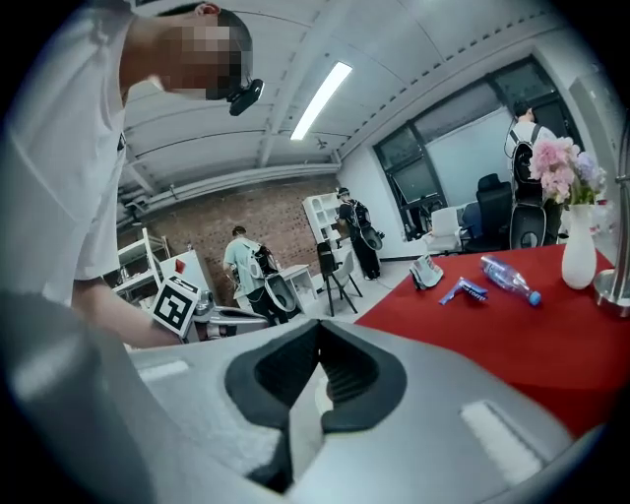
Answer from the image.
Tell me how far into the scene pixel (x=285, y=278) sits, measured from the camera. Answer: About 219 cm.
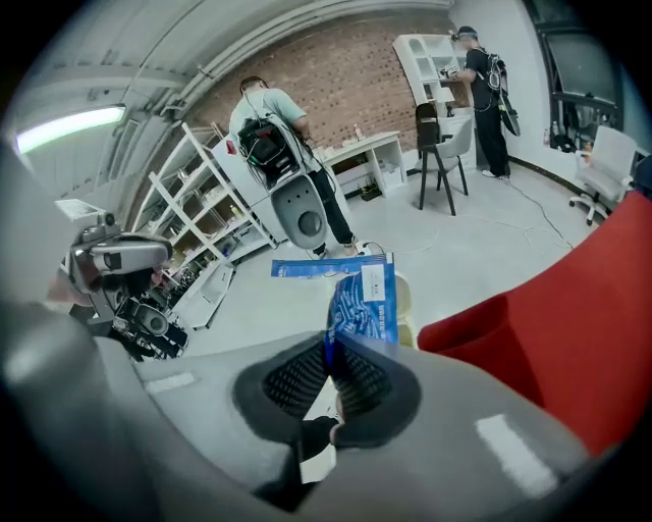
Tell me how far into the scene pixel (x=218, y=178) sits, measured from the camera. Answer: About 148 cm.
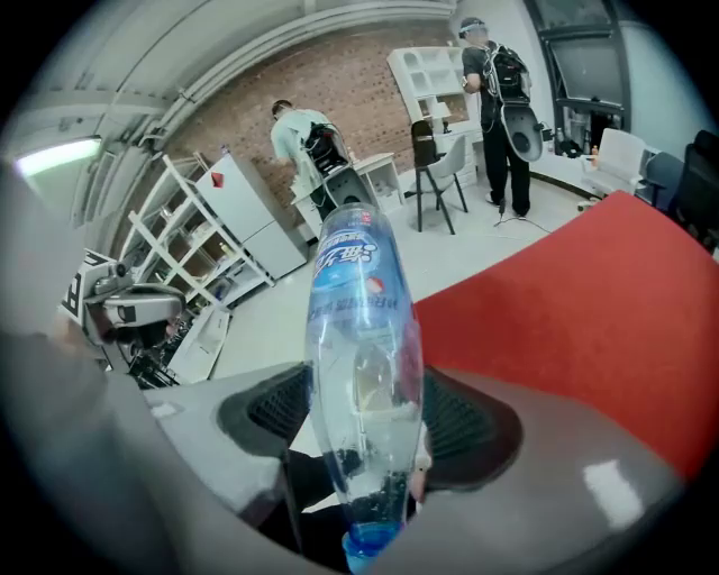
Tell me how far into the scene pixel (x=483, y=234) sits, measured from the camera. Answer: About 127 cm.
